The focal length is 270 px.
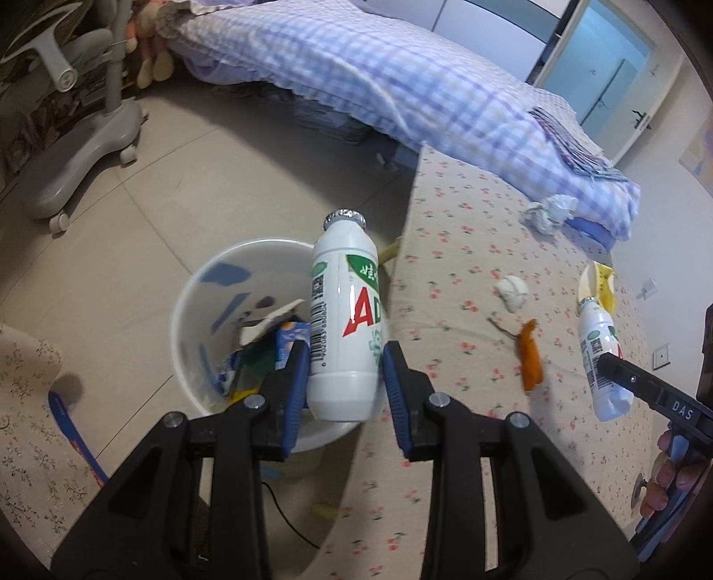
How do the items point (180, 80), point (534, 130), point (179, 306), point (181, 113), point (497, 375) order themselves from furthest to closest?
point (180, 80), point (181, 113), point (534, 130), point (497, 375), point (179, 306)

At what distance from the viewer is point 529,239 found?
338 mm

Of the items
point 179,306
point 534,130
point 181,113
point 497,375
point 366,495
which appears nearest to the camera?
point 366,495

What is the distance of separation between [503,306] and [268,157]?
744 millimetres

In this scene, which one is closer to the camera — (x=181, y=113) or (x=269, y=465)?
(x=269, y=465)

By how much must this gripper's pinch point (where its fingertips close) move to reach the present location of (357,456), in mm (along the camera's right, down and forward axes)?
(9, 106, 57)

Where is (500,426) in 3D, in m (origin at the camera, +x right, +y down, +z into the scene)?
(0.047, 0.044, 0.065)

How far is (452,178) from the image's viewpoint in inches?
14.54

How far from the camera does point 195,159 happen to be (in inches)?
26.81

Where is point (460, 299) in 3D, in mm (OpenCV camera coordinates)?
(115, 18, 259)

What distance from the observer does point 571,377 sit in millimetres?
239

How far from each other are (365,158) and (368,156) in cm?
1.8

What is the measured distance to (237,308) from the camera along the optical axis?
314 millimetres

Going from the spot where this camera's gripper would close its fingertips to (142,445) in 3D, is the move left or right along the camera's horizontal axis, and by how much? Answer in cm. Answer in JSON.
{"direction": "left", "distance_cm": 5.5}

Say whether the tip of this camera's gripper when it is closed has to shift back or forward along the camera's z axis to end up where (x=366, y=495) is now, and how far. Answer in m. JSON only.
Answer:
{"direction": "forward", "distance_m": 0.028}

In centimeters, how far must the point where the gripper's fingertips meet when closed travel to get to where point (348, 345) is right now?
2.0

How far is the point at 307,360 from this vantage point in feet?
0.362

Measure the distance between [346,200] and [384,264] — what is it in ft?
0.741

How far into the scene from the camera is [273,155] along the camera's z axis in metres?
0.753

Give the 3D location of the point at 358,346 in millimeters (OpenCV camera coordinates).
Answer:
(5, 28, 113)

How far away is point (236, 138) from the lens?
29.98 inches

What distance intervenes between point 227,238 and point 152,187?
32.1 cm

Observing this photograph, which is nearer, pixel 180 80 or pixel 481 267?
pixel 481 267

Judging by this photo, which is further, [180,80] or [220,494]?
[180,80]

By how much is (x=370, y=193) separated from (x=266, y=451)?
772mm

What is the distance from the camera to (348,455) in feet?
1.426
